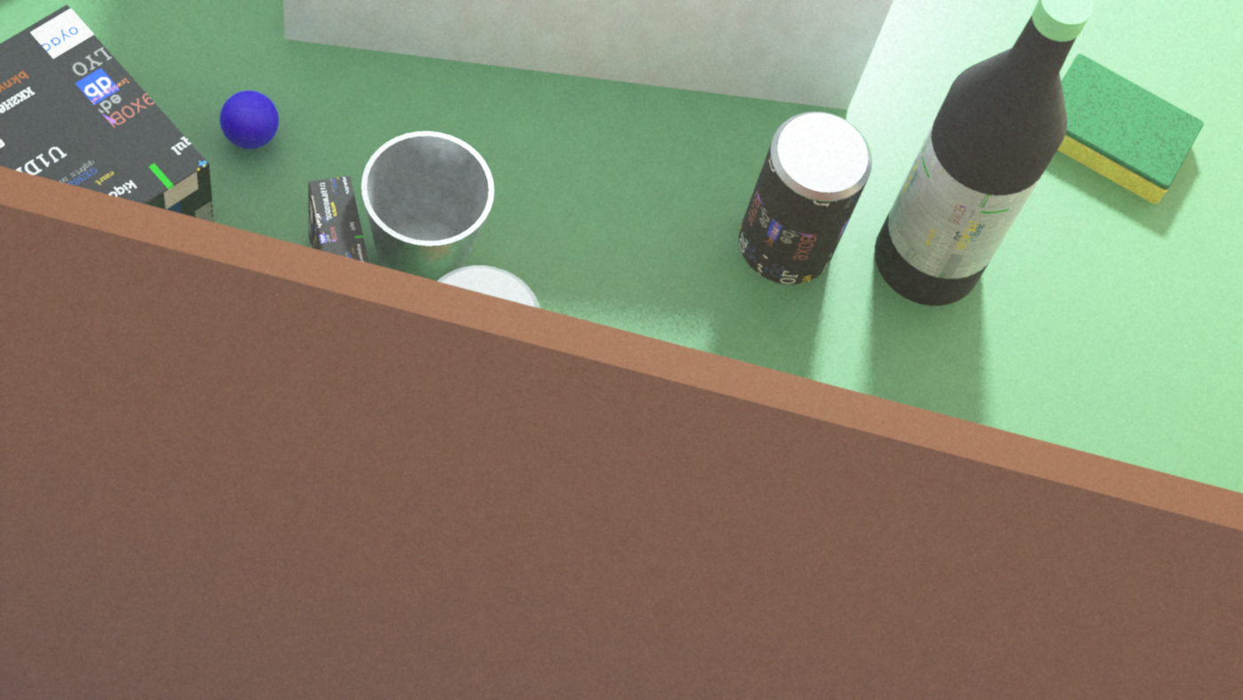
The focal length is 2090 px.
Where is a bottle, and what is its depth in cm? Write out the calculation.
Pixel: (980, 162)
Opposite edges: (935, 117), (1043, 171)
Size in the image = √((1043 - 935)² + (171 - 117)²) = 121 px
Real size ≈ 7.4 cm
Depth = focal length · real size / size in the image = 2090 · 7.4 / 121 = 127.8 cm
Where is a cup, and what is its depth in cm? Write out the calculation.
Pixel: (426, 202)
Opposite edges: (362, 187), (485, 219)
Size in the image = √((485 - 362)² + (219 - 187)²) = 127 px
Real size ≈ 8.2 cm
Depth = focal length · real size / size in the image = 2090 · 8.2 / 127 = 134.9 cm
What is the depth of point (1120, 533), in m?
1.057
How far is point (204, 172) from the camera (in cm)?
131.5
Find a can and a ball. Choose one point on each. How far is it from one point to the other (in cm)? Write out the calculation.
Can: pixel (804, 197), depth ≈ 131.6 cm
Ball: pixel (249, 119), depth ≈ 138.1 cm
Offset across the image ≈ 36.6 cm
Depth offset = 138.1 - 131.6 = 6.5 cm
Total distance = √(offset across the image² + depth offset²) = √(36.6² + 6.5²) = 37.2 cm
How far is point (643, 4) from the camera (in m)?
1.394
